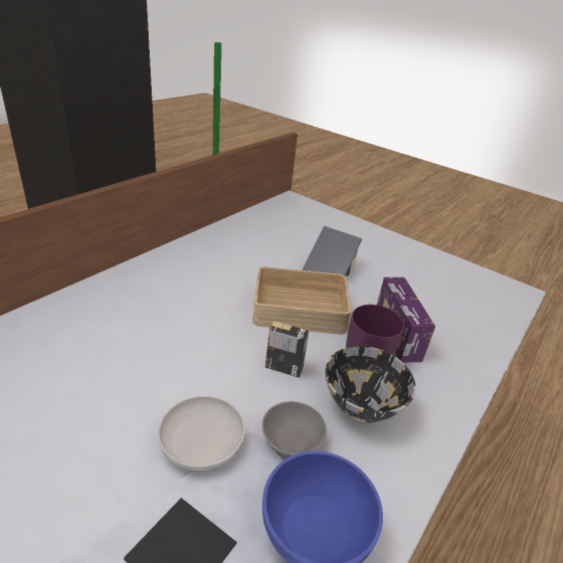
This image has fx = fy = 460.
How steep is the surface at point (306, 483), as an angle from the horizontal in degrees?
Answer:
49 degrees
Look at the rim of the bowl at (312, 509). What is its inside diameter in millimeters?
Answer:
146 millimetres
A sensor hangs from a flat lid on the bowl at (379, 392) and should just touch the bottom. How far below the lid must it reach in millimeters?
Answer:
75 millimetres
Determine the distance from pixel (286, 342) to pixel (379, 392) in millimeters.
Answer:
192 millimetres
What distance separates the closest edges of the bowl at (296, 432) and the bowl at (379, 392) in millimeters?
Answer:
33 millimetres
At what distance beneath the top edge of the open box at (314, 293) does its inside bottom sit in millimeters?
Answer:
50 millimetres
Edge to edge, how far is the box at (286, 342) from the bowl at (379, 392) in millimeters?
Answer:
49 millimetres
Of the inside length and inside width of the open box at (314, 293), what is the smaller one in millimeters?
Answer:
140 millimetres
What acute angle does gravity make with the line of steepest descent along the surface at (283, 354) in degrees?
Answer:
0 degrees
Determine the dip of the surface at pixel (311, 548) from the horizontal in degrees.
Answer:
0 degrees
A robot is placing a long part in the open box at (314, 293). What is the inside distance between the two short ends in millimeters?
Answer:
193 millimetres
